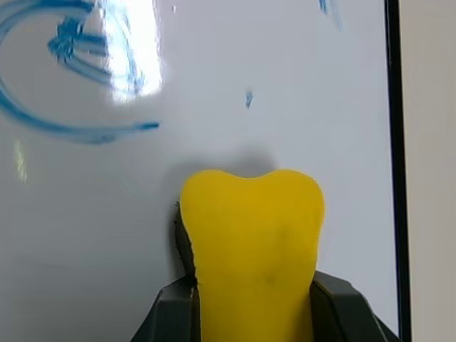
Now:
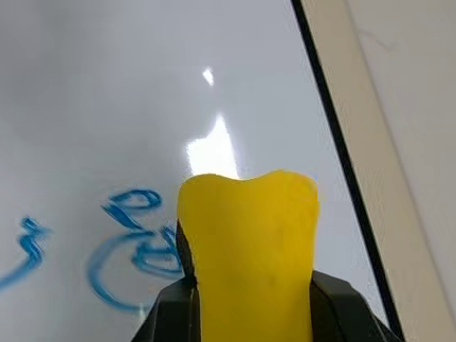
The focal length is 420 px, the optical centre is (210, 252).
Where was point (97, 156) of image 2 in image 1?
out of view
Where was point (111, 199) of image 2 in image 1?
out of view
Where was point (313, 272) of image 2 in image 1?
on the gripper
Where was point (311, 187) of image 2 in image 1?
moved
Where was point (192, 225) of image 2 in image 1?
moved
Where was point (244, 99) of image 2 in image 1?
out of view
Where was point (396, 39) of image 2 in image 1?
out of view
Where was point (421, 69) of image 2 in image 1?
out of view
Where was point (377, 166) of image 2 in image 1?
out of view
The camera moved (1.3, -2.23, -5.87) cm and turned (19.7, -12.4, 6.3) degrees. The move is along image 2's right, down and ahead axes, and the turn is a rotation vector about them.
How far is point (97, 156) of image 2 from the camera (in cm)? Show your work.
Same point in image 1: out of view, so can't triangulate
Estimated depth: about 17.4 cm
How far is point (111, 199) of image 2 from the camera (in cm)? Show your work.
Same point in image 1: out of view, so can't triangulate
Estimated depth: about 17.1 cm
